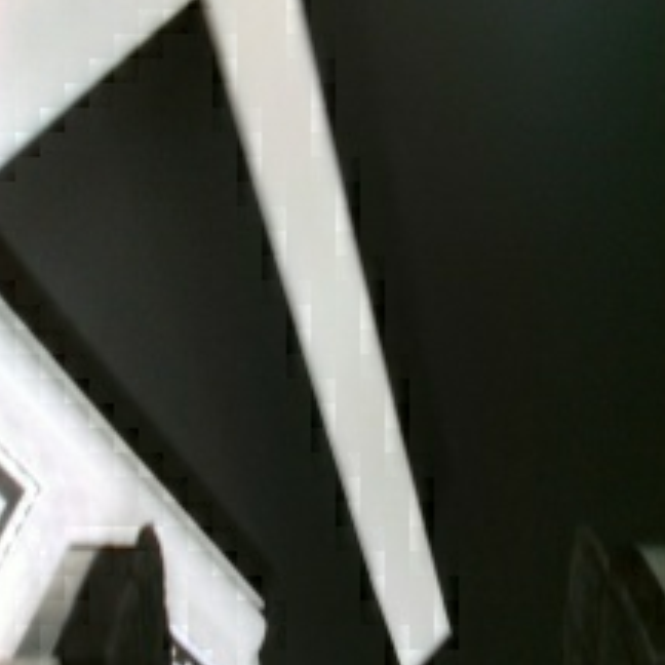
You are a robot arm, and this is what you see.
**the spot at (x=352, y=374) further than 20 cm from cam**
No.

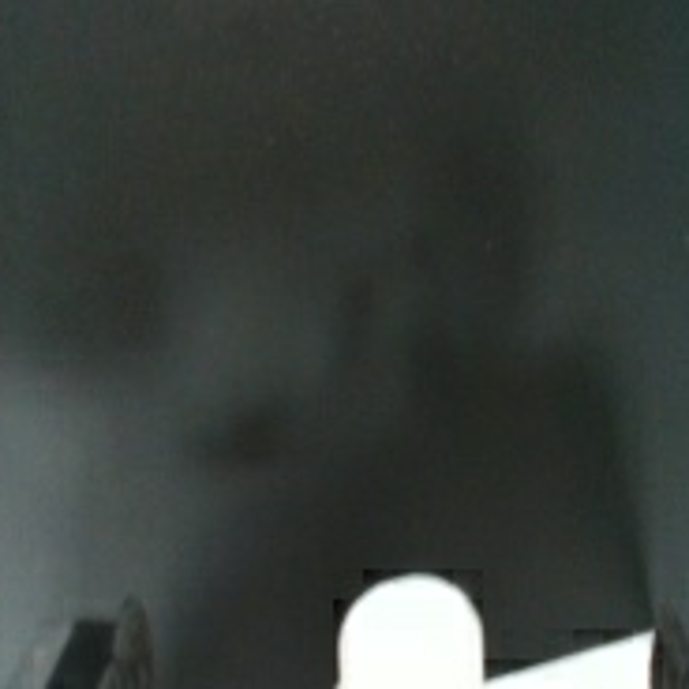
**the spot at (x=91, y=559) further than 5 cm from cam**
Yes.

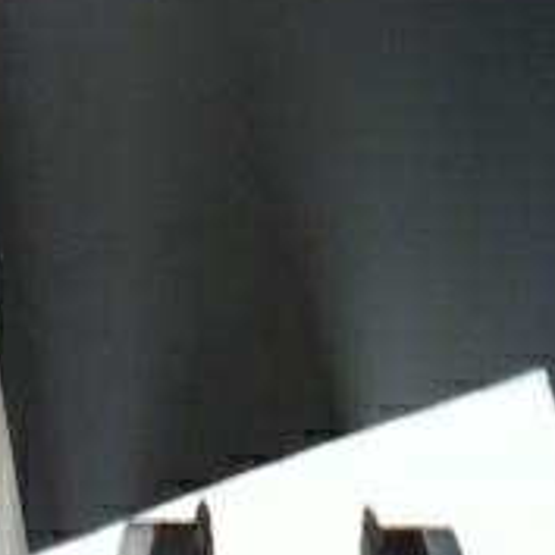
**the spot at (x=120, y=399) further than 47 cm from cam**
No.

